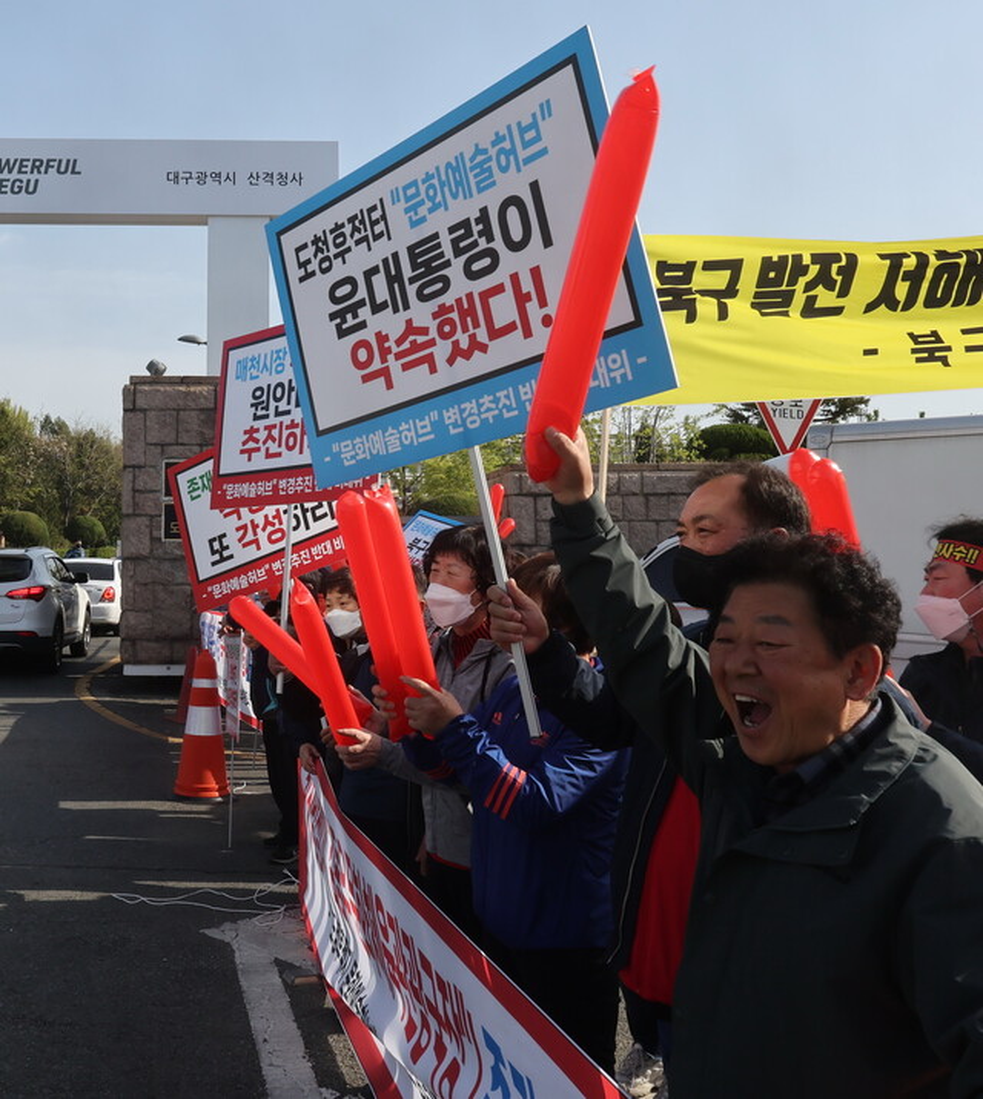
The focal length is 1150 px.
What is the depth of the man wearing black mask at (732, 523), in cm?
248.6
